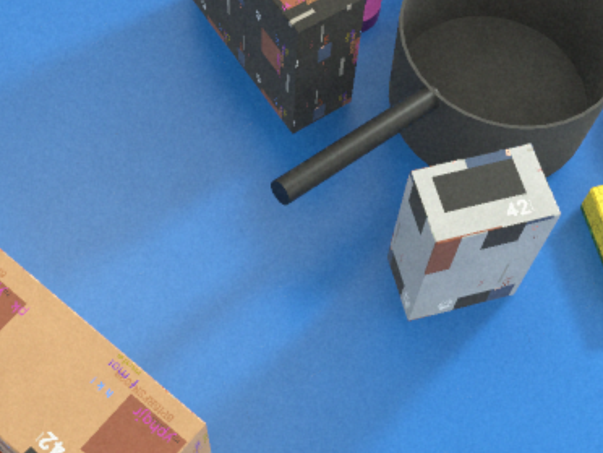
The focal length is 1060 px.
What's the depth of the spot at pixel x=410, y=442 in this frame in centimeters? Round it. Answer in a sentence.
The z-distance from the camera to the spot at pixel x=410, y=442 is 88cm.
How far off is the spot at pixel x=410, y=442 from the spot at pixel x=354, y=51 in centimeters? Round it. Answer in a sentence.
The straight-line distance between the spot at pixel x=354, y=51 and the spot at pixel x=410, y=442 is 34cm.
What's the range from the camera to the spot at pixel x=54, y=51 in centimeters? Round it. Answer in a sentence.
Relative to the camera, the spot at pixel x=54, y=51 sits at a depth of 103cm.
From the camera's point of view, which is nearer: the spot at pixel x=407, y=242 or the spot at pixel x=386, y=15? Answer in a sentence.
Looking at the spot at pixel x=407, y=242 and the spot at pixel x=386, y=15, the camera sits closer to the spot at pixel x=407, y=242.
